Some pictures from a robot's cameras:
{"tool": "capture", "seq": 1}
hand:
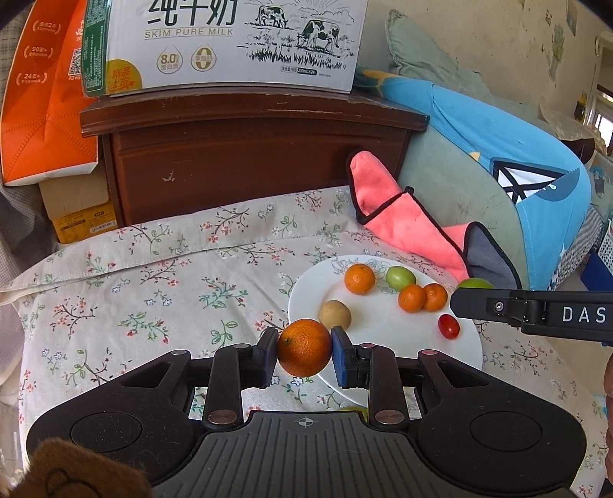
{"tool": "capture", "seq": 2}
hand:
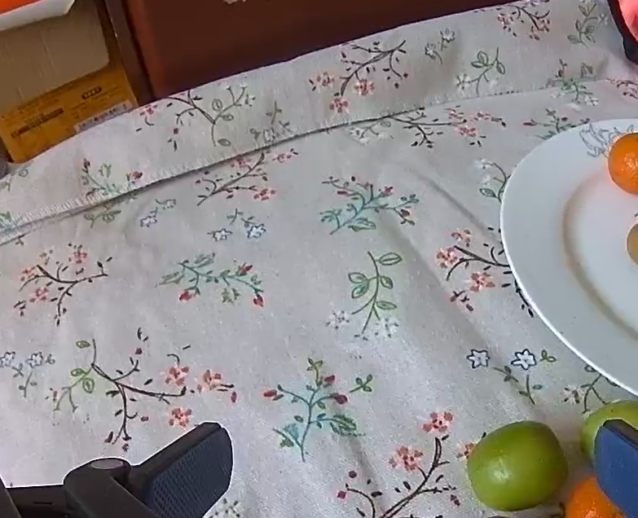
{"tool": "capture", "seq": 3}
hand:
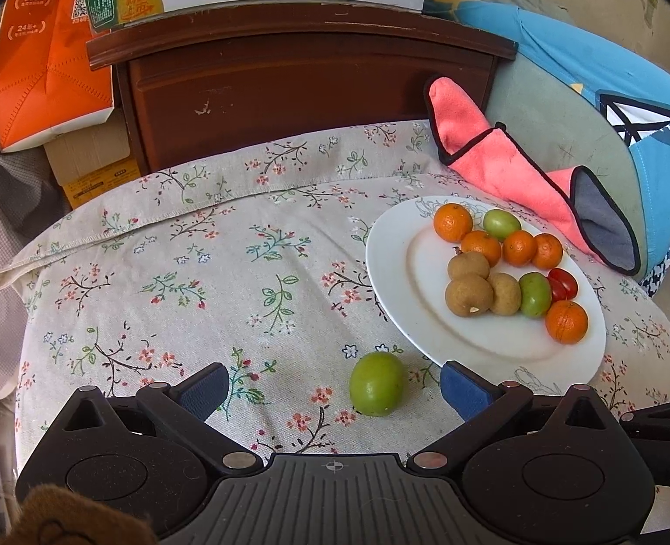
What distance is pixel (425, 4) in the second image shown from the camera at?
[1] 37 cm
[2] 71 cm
[1] 37 cm
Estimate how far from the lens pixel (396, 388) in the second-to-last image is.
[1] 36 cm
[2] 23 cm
[2] 23 cm
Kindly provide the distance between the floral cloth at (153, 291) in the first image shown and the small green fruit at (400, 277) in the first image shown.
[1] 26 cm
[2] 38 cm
[1] 26 cm
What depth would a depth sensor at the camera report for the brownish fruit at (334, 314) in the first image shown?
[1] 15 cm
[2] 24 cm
[2] 24 cm
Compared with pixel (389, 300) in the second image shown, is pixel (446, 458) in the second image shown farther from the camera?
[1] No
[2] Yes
[1] No
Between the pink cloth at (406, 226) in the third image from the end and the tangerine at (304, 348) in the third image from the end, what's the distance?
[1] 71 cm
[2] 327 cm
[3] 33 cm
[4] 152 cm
[3] 33 cm
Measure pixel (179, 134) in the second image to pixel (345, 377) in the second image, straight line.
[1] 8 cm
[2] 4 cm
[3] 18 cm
[3] 18 cm
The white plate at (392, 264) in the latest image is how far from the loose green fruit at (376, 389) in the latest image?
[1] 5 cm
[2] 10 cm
[2] 10 cm
